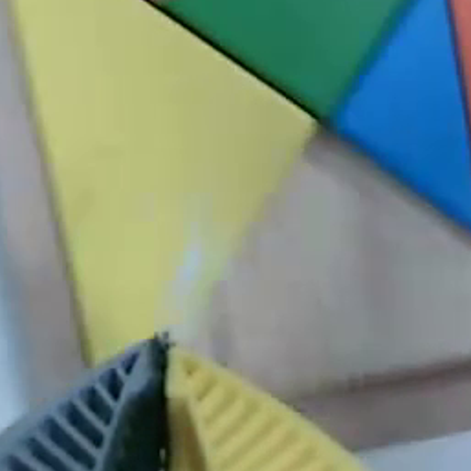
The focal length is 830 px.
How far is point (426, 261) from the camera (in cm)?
14.5
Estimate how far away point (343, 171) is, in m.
0.14
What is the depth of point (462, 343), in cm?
14.6
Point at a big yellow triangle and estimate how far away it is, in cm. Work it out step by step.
Pixel: (169, 147)
Edge pixels: (39, 129), (257, 79)
Apparent size = √((257 - 39)² + (129 - 79)²) = 224 px
Actual size ≈ 3.6 cm
Depth = focal length × actual size / apparent size = 830 × 3.6 / 224 = 13.3 cm
